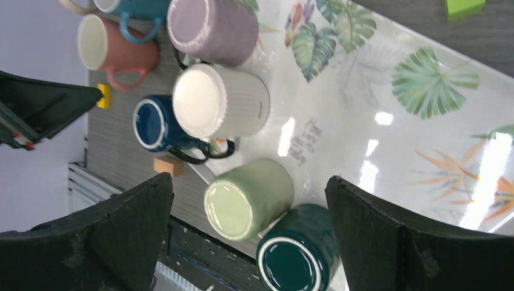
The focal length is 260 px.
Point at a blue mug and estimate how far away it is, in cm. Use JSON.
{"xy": [161, 136], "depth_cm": 35.5}
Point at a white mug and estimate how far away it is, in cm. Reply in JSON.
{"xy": [220, 97], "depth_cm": 28.2}
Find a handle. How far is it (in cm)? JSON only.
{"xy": [125, 16], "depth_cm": 37.8}
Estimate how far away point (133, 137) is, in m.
0.539
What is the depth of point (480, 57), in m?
0.242
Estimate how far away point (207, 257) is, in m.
0.463
